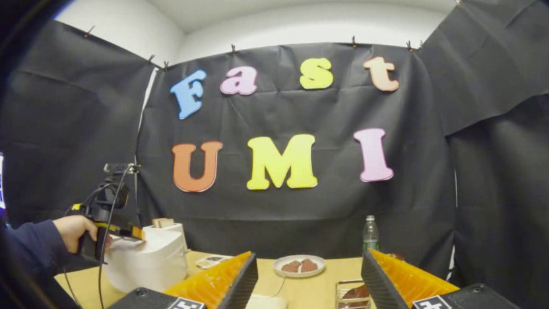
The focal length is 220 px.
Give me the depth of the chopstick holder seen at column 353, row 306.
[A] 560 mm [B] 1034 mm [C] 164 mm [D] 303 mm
[D] 303 mm

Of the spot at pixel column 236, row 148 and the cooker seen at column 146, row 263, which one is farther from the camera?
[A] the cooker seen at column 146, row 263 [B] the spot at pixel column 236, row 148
[B] the spot at pixel column 236, row 148

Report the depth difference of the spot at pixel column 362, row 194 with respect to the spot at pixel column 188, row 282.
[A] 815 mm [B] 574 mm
[A] 815 mm

